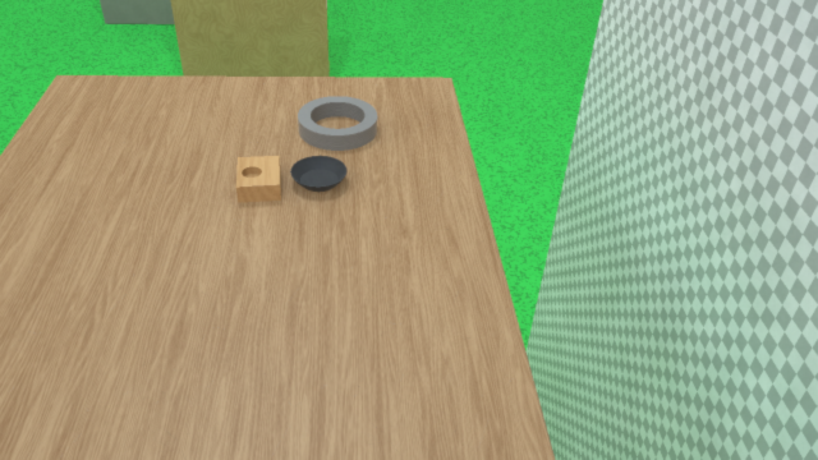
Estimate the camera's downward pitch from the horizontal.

39 deg

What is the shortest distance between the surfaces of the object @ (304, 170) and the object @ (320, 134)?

4.0 cm

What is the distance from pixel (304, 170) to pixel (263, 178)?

6.7 cm

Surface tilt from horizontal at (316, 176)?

1 deg

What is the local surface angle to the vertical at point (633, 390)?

0 deg

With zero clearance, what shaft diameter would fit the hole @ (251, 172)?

2.4 cm

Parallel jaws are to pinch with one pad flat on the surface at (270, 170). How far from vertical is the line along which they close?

0 deg

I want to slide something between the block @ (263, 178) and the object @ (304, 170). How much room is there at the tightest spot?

1.3 cm

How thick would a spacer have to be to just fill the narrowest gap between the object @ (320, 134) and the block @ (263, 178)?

7.2 cm

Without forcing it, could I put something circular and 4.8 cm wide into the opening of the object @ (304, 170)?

Yes

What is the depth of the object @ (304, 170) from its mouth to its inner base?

1.4 cm

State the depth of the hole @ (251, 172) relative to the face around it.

1.0 cm

